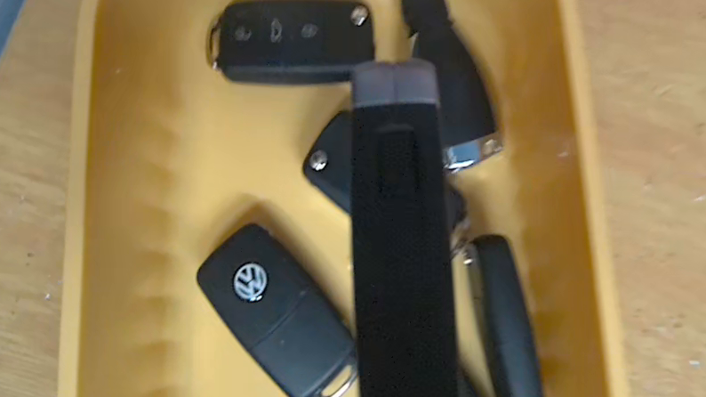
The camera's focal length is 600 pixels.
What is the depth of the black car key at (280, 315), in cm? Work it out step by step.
Physical size ≈ 7.0 cm
Edge pixels: (221, 245), (344, 392)
Size in the image = √((344 − 221)² + (392 − 245)²) = 192 px
Depth = focal length × physical size / size in the image = 600 × 7.0 / 192 = 21.9 cm
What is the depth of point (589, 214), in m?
0.195
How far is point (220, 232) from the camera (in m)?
0.240
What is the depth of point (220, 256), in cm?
22.5
